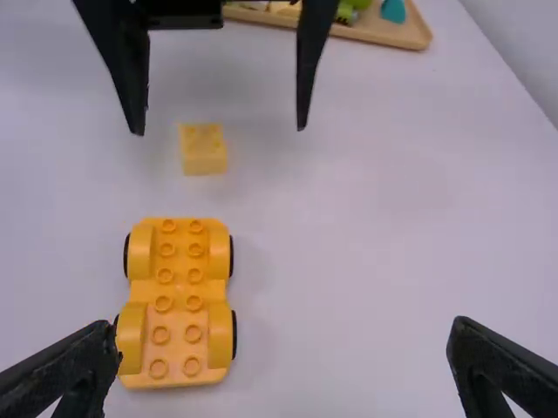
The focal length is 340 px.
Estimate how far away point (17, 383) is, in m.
0.062
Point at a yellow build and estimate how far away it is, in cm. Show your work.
Pixel: (177, 321)
Edges: (176, 219), (176, 386)
Apparent size = 386 - 219 = 167 px
True size ≈ 9.2 cm
Depth = focal length · true size / apparent size = 340 · 9.2 / 167 = 18.7 cm
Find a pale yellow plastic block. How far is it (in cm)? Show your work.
Pixel: (202, 143)
Edges: (181, 150), (225, 147)
Apparent size = √((225 - 181)² + (150 - 147)²) = 44 px
True size ≈ 3.2 cm
Depth = focal length · true size / apparent size = 340 · 3.2 / 44 = 24.7 cm
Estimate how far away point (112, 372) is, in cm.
9.3
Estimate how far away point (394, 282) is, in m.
0.248
